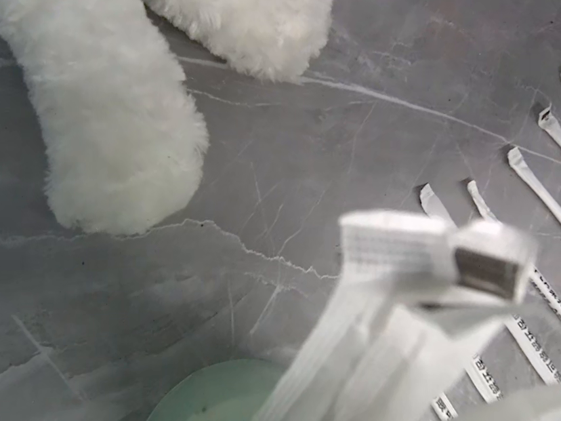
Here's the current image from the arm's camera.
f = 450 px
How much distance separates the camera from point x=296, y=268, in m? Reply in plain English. Roughly 0.256 metres from the viewpoint.
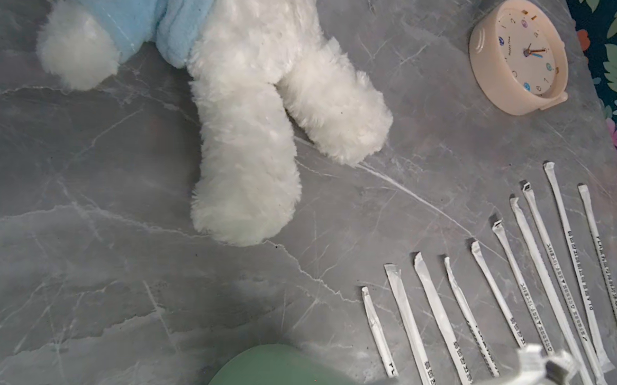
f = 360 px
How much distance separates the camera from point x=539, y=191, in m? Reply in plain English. Roughly 0.419 metres from the viewpoint.
